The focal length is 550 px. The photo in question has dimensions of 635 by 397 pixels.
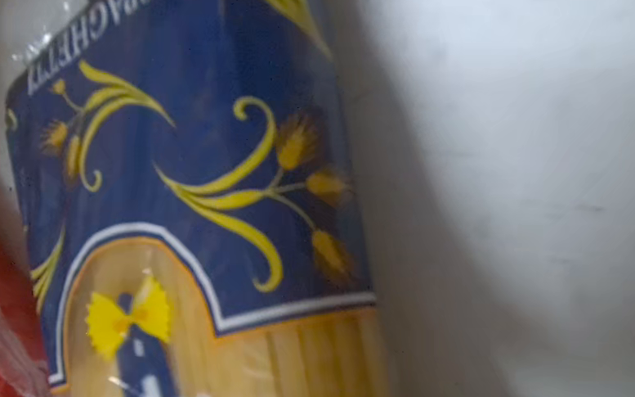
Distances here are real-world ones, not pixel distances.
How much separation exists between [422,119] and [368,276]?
0.030 metres

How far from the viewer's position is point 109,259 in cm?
10.2

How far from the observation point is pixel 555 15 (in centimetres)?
8.9

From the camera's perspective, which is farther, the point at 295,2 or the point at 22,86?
the point at 22,86

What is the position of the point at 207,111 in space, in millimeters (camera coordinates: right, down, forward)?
(-17, -12, 94)

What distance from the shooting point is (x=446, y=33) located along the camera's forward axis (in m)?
0.100

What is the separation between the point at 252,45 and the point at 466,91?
0.037 meters

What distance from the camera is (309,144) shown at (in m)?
0.092

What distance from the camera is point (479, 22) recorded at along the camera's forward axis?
0.096m

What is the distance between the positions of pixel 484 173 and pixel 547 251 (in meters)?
0.017

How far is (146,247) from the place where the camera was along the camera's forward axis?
3.83 inches

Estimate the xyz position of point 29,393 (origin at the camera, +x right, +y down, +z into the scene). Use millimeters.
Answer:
(-69, 45, 137)

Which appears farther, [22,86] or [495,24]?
[22,86]

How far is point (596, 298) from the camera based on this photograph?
84 mm

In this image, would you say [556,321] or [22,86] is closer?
[556,321]

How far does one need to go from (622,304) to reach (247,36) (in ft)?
0.237

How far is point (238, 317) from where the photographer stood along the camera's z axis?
0.086 metres

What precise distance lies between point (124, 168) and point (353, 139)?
4.2 centimetres

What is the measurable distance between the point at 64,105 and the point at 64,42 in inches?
0.45

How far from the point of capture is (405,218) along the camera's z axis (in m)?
0.105

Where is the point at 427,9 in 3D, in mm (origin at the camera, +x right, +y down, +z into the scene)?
(20, -31, 102)
